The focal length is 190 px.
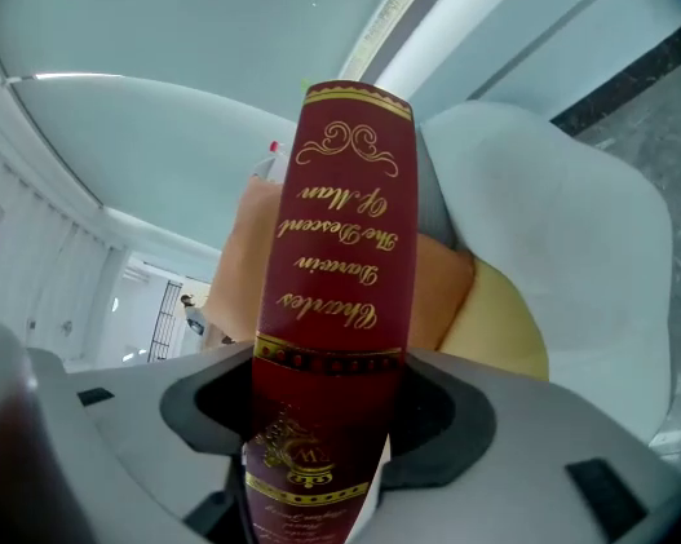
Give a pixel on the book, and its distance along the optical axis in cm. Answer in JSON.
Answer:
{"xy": [341, 287], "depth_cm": 7.2}

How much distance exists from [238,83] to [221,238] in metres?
1.580

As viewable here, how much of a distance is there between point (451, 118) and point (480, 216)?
175mm

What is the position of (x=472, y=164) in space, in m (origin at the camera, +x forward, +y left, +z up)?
(0.245, -0.205, 0.156)

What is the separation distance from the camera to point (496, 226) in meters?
0.243

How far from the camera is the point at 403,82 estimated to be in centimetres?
33.7

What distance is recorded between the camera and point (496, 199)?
23.0cm

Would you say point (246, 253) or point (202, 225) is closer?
point (246, 253)

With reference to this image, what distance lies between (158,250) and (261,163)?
2093 millimetres

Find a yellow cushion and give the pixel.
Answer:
(496, 312)

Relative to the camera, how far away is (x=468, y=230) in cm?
29.6

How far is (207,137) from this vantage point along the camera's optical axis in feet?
2.102

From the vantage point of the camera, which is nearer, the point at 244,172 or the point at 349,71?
the point at 349,71

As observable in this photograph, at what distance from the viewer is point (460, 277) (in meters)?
0.300

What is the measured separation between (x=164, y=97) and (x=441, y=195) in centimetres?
103.6

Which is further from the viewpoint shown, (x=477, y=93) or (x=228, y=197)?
(x=228, y=197)

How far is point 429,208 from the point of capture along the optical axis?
32.7cm

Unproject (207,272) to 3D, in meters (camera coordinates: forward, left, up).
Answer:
(2.511, 1.946, -0.037)

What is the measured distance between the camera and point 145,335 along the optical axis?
16.427 feet
